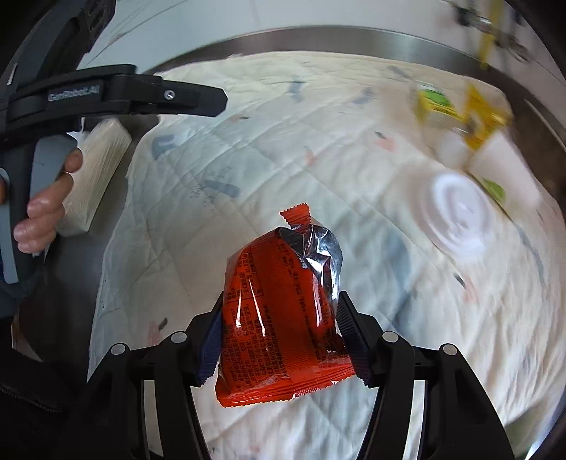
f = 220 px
From the camera's viewpoint, the closer of point (197, 90) and the quilted white mat at (269, 170) is point (197, 90).
The orange-red snack wrapper at (279, 315) sits 9 cm from the camera.
How much farther point (458, 266) is than point (250, 351) from the camera: 5 cm.
Seen from the camera, point (287, 104) lies further off than point (161, 264) by about 9 cm.
Comparing point (156, 124) with point (387, 336), the nearer to the camera is point (387, 336).
